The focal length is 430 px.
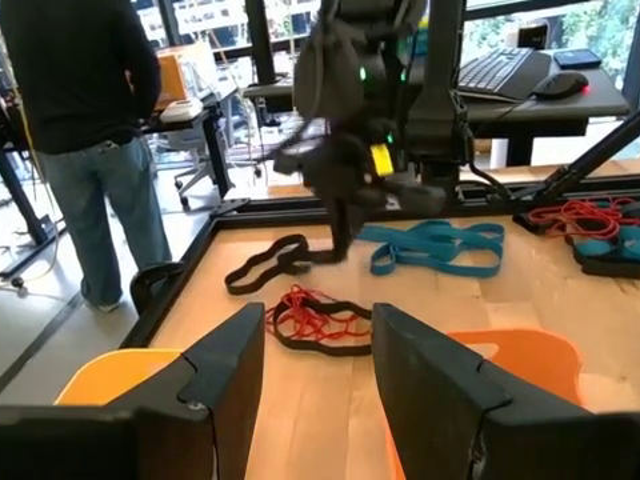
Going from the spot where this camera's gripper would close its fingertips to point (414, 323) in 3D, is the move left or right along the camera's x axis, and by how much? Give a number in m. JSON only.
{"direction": "right", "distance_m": 0.019}

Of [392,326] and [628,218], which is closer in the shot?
[392,326]

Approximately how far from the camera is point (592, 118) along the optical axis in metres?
0.821

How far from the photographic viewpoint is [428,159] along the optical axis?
64.7 cm

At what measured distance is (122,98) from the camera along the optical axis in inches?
55.00

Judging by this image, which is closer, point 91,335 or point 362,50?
point 362,50

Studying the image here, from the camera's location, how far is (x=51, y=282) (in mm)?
2312

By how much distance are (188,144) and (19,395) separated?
1889 mm

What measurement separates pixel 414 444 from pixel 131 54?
61.23 inches

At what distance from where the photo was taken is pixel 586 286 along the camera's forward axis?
1.647ft

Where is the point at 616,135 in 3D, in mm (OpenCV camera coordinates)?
(380, -135, 587)

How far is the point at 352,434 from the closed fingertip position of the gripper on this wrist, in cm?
29.8

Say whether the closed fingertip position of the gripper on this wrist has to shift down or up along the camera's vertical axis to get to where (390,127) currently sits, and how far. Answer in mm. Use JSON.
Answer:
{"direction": "up", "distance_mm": 128}

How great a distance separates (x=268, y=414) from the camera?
15.51 inches

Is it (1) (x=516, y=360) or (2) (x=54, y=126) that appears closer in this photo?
(1) (x=516, y=360)

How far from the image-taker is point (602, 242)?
0.532 metres

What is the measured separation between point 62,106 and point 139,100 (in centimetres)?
24.8

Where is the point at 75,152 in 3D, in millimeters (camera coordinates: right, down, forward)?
(-835, -298, 1401)

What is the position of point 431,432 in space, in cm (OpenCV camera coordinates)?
(1.9, 3.3, 7.4)

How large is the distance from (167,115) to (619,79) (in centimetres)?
298.5

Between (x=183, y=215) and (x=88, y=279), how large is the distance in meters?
1.078

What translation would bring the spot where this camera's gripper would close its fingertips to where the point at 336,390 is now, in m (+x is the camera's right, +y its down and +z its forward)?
(0.014, 0.122, 0.300)

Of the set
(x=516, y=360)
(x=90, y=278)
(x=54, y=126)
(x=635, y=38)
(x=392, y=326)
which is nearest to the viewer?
(x=392, y=326)

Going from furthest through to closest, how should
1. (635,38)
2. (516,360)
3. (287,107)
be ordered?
(635,38), (287,107), (516,360)

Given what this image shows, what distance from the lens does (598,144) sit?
1.969 feet

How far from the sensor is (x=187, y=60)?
2014 millimetres

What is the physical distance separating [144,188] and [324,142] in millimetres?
1359
